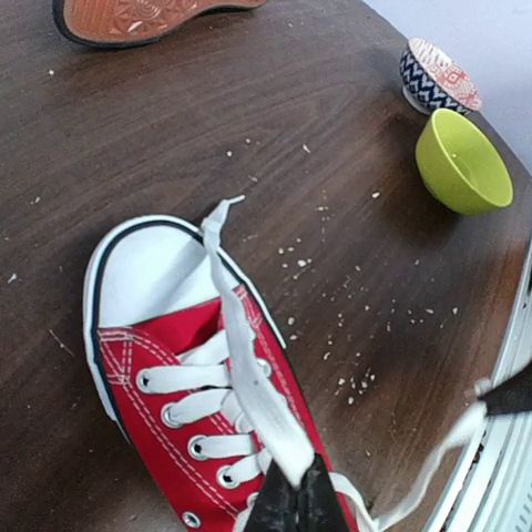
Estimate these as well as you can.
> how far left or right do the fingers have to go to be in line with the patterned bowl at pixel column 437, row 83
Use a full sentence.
The lateral shift required before the jaws line up with the patterned bowl at pixel column 437, row 83 is 14.5 cm to the right.
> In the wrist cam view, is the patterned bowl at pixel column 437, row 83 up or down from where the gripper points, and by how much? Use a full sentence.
According to the wrist camera, the patterned bowl at pixel column 437, row 83 sits relative to the claw's center line at 13.3 cm up.
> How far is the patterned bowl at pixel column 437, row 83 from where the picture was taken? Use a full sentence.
From the look of it, the patterned bowl at pixel column 437, row 83 is 33.2 cm from the camera.
